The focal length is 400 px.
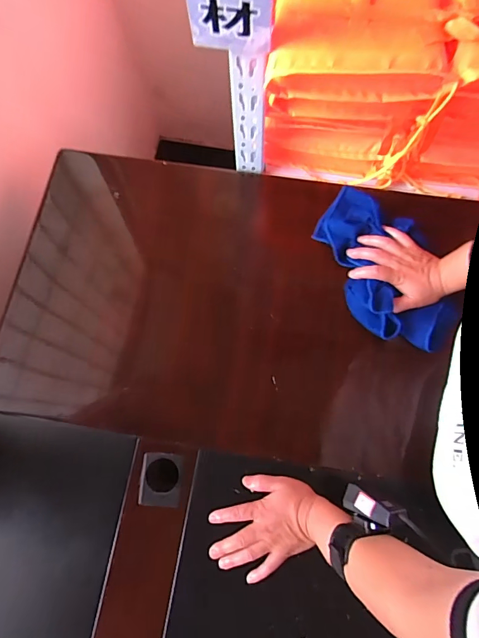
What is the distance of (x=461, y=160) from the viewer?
683 millimetres

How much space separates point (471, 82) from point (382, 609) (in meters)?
0.598

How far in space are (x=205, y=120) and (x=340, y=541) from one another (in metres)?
1.448

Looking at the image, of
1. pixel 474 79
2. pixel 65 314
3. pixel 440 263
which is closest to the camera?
pixel 474 79

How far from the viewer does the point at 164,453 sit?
59.8 centimetres

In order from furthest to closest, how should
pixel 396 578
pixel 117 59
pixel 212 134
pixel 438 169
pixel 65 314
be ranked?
pixel 65 314, pixel 212 134, pixel 117 59, pixel 438 169, pixel 396 578

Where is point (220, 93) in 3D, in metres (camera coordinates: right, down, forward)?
(-0.068, -0.793, 1.400)

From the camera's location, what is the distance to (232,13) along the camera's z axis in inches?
18.26

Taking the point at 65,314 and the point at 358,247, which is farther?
the point at 65,314

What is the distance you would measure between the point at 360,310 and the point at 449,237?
28.8 cm

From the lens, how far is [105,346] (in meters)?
2.087

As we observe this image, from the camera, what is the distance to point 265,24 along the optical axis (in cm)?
47.2

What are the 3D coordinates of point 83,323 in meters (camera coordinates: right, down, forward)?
(-0.735, 0.020, 1.873)

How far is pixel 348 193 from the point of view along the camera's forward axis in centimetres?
70.2

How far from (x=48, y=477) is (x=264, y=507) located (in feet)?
1.457

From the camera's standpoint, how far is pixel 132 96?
1.380 meters

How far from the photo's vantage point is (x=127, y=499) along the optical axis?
57.8 cm

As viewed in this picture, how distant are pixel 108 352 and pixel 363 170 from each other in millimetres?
1743

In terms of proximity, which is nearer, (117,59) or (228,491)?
(228,491)

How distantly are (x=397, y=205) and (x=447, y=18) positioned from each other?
0.302 metres

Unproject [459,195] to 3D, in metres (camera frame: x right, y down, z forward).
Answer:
(0.399, -0.224, 0.720)

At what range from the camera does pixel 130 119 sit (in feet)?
4.740

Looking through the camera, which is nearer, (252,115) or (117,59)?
(252,115)
